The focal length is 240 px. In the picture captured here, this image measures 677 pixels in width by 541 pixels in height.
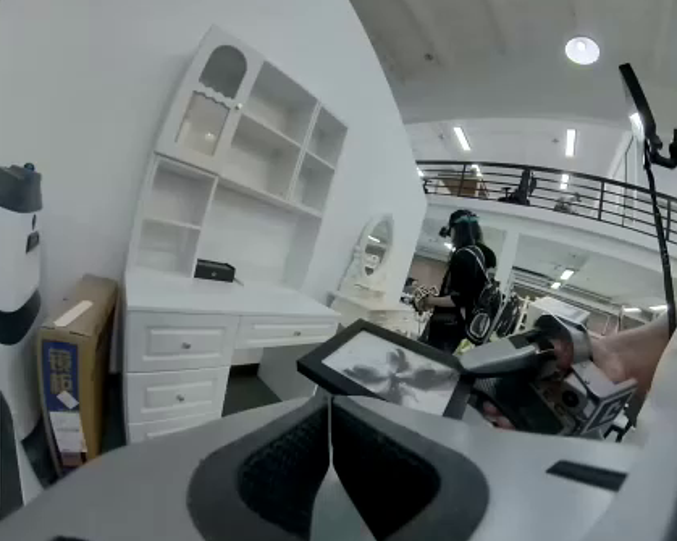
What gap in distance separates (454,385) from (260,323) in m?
0.838

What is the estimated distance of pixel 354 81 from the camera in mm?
1698

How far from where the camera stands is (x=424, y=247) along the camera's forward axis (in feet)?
15.829

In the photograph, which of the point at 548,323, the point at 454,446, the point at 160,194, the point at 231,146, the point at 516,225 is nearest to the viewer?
the point at 454,446

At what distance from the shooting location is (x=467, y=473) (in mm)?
48

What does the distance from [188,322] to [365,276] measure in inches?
68.62

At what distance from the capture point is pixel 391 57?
419.0cm

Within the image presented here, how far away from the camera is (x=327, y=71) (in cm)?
148.1

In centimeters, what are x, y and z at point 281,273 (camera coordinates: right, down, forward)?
(-39.0, 2.2, 165.3)

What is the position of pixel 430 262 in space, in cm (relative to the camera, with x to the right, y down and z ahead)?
(181.8, -16.5, 466.2)

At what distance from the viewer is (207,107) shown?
0.857m

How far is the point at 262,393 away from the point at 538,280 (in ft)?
16.690

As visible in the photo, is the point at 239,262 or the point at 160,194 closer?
the point at 160,194

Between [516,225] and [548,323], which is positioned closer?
[548,323]

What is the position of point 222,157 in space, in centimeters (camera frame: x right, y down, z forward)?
(-50.5, -49.9, 95.2)

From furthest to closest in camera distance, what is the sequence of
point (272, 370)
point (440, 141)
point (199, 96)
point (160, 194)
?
1. point (440, 141)
2. point (272, 370)
3. point (160, 194)
4. point (199, 96)

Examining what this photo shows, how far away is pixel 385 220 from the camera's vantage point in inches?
93.38

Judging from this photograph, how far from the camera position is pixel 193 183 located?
1.092 meters

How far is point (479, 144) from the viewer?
457.7 centimetres

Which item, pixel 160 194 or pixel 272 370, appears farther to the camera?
pixel 272 370

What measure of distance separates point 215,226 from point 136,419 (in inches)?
38.99

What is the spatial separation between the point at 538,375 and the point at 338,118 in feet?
5.282

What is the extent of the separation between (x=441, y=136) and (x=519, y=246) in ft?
9.552
